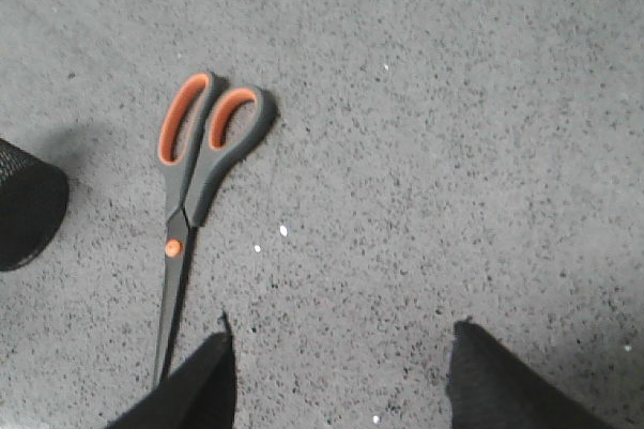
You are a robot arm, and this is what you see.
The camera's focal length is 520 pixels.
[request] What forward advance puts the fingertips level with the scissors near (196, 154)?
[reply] approximately 9 inches
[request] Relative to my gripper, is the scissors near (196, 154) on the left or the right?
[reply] left
